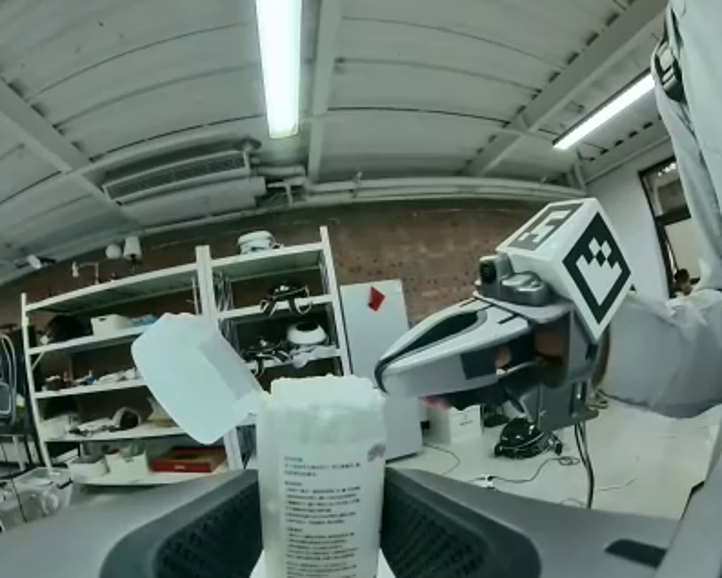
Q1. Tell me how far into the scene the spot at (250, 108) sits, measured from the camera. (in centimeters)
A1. 196.9 cm

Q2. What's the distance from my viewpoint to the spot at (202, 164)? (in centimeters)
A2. 210.0 cm

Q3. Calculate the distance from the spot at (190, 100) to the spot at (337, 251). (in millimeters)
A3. 1991 mm

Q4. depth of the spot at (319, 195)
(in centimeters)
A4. 286.0 cm

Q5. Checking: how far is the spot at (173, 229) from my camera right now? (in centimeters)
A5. 268.8 cm

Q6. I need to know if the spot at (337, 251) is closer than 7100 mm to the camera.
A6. Yes

